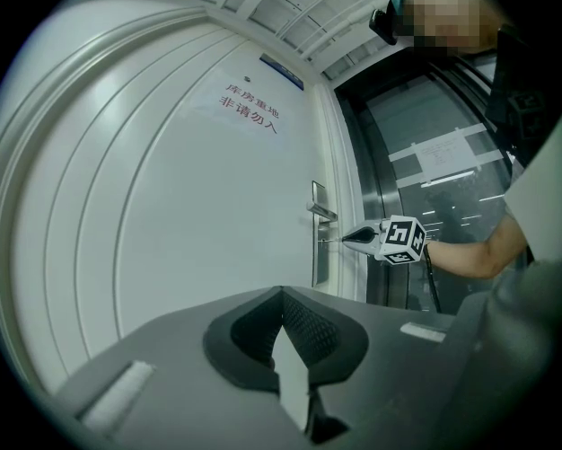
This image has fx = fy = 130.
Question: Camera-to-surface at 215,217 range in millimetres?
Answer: Approximately 232 mm.

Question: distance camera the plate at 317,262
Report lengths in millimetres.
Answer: The camera is 383 mm from the plate at 317,262.

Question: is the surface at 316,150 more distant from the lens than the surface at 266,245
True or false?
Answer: True.

